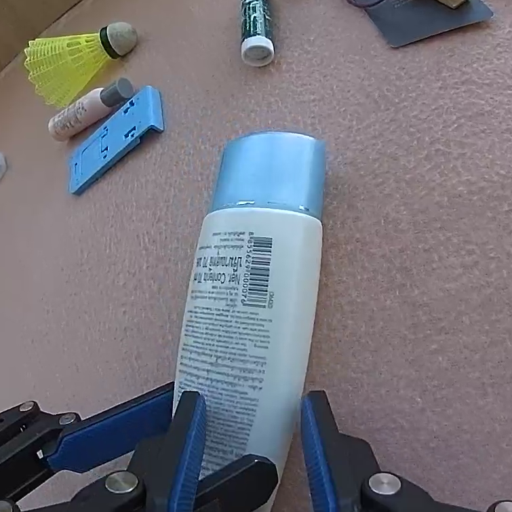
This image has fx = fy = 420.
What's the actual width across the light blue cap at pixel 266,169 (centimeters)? 3.7 cm
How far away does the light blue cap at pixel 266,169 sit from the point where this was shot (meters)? 0.135 m
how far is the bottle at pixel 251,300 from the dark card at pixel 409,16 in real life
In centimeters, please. 14.6 cm
